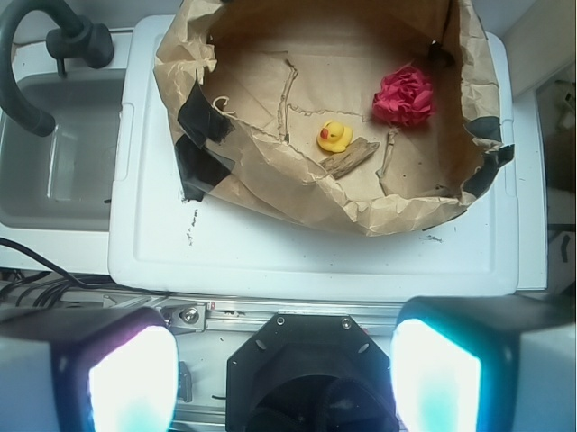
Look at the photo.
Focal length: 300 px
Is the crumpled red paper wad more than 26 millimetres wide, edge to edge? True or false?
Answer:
true
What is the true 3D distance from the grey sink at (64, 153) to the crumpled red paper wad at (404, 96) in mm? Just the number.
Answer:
354
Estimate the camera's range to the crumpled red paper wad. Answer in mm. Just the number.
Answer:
265
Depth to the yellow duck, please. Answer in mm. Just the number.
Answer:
278
